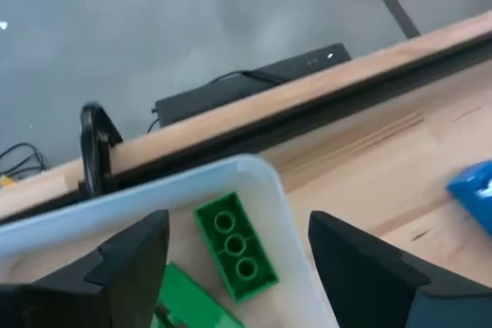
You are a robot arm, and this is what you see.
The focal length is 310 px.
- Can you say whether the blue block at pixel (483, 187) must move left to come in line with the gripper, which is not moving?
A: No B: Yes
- B
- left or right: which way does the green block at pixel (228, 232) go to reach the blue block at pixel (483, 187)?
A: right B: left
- A
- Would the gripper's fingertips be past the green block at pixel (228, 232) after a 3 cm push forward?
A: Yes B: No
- B
